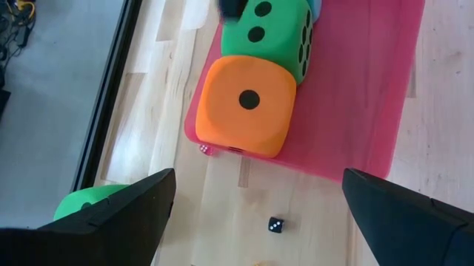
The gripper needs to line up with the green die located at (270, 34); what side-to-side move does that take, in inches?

Looks like 0.7 in right.

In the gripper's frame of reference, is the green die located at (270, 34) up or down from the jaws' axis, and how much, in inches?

It's 2.7 in up in the gripper's frame.

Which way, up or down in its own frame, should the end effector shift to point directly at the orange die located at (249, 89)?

Go up.

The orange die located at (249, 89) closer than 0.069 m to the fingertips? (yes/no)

no

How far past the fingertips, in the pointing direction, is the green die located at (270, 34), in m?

Roughly 0.140 m.

